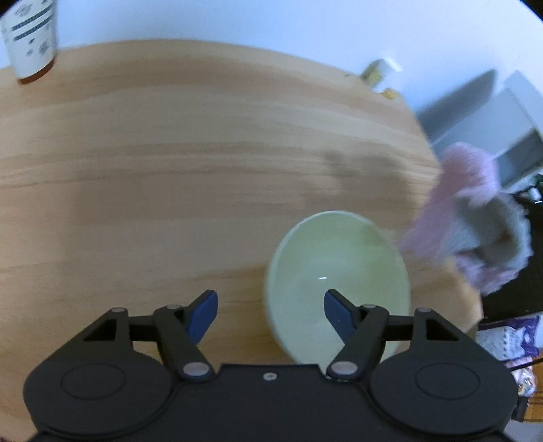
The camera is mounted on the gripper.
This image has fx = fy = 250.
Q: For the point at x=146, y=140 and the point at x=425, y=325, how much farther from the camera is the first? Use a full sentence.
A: Along the optical axis, the point at x=146, y=140 is offset behind the point at x=425, y=325 by 14 cm.
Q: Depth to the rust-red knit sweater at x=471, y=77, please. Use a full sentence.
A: I can't tell, because I don't see any rust-red knit sweater.
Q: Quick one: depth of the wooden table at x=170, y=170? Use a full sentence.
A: Seen from the camera, the wooden table at x=170, y=170 lies at a depth of 21 cm.
